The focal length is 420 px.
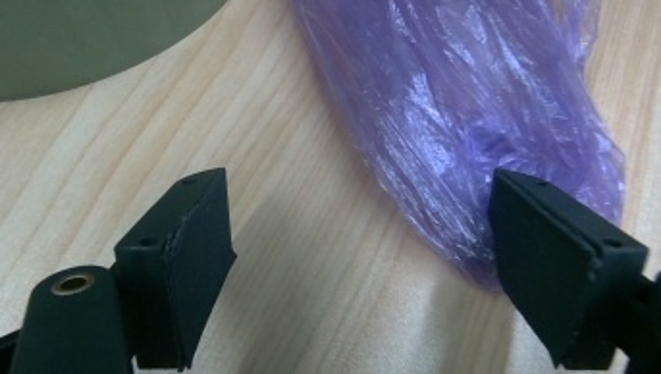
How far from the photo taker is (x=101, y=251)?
105mm

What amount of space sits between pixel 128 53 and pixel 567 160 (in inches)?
5.04

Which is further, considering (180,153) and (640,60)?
(640,60)

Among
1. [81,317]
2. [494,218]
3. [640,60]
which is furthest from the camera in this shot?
[640,60]

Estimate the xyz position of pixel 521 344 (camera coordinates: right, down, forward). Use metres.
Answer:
(0.044, 0.036, 0.096)

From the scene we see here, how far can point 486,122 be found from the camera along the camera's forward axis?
0.10 meters

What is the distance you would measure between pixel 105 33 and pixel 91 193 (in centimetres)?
4.7

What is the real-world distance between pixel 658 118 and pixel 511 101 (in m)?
0.06

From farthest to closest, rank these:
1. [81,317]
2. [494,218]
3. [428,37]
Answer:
[428,37] > [494,218] > [81,317]

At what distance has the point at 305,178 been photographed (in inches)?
4.58

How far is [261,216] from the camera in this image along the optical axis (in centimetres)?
11.0

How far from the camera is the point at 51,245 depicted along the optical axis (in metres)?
0.10

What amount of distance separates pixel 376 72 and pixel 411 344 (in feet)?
0.23

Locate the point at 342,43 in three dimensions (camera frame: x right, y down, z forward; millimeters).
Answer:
(3, -41, 119)

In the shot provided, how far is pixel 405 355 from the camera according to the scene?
0.10 meters

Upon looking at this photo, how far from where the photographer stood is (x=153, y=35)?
0.13m

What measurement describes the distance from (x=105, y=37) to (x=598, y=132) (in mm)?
136

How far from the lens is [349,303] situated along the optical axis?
100mm

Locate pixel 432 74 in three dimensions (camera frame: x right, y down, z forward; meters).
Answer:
(0.026, -0.029, 0.108)

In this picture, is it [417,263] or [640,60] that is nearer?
[417,263]

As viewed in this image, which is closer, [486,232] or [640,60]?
[486,232]

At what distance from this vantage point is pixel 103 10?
0.12 metres

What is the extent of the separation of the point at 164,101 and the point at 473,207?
9.5 centimetres
